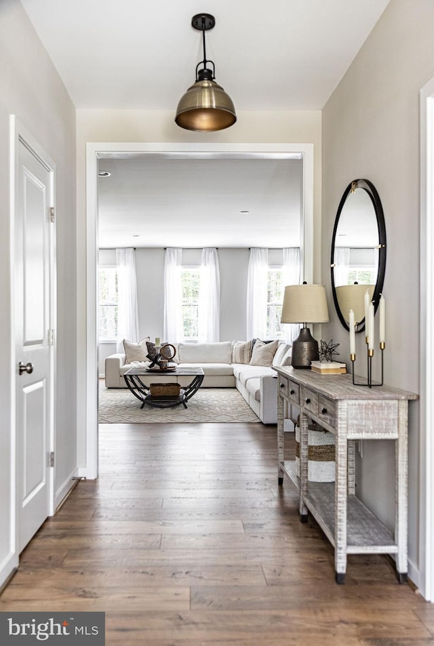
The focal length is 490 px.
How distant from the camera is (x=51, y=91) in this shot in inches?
117

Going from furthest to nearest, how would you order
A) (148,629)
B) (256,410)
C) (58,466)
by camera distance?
(256,410) → (58,466) → (148,629)

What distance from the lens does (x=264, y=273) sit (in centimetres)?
1000

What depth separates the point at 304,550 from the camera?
8.14 feet

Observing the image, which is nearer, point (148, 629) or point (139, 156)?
point (148, 629)

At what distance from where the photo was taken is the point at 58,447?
312 cm

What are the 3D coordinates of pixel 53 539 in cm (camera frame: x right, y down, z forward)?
(-87, 116, 261)

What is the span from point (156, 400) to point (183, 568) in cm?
473

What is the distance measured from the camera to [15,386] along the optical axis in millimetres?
2281

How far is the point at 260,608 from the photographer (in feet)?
6.39

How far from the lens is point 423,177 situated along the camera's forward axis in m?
2.05

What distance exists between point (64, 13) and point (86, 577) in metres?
2.77

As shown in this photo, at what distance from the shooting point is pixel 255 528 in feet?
9.01

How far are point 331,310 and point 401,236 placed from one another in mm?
1198

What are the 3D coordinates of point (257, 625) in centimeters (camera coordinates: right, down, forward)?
(15, 114, 184)

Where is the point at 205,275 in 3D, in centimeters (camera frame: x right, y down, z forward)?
(-23, -98, 1002)

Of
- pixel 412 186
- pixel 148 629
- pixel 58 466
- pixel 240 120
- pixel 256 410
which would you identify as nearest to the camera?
pixel 148 629

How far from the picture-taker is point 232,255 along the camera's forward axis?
10.1 metres

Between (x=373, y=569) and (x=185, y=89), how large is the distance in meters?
3.12

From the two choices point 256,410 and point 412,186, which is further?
point 256,410

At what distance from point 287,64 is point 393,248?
147cm

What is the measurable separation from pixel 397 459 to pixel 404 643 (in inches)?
26.6

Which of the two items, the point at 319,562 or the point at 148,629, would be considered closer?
the point at 148,629
